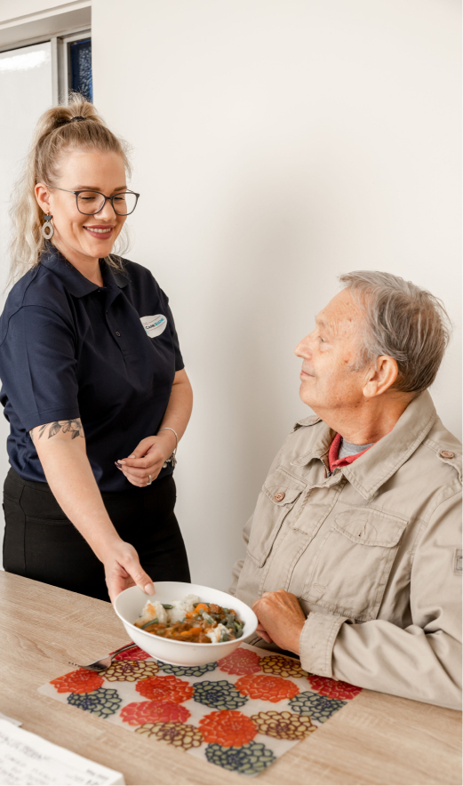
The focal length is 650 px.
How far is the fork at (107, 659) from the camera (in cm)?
124.9
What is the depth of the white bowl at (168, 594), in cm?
121.0
